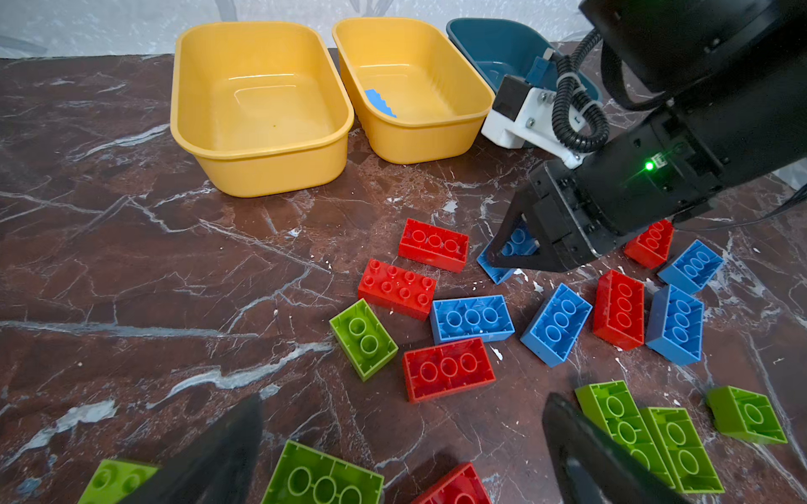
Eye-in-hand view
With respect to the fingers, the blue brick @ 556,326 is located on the right.
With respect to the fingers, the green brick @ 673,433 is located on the right.
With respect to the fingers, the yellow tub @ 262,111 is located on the left.
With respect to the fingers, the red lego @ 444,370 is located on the right.
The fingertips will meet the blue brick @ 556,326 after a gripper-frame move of 13.5 cm right, 7.7 cm down and 12.8 cm forward.
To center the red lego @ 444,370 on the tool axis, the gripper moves 3.4 cm right and 8.6 cm down.
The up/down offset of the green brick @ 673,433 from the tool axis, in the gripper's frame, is 12.1 cm down.
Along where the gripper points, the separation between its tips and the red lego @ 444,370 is 9.4 cm.
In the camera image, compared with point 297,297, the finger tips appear lower.
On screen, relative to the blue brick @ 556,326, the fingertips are lower.
